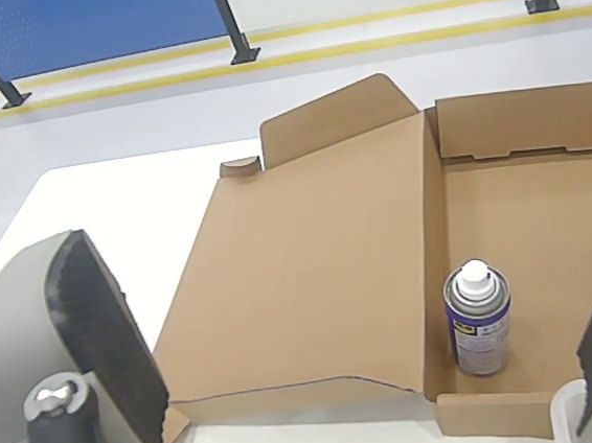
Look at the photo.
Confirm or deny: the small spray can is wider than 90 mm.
nope
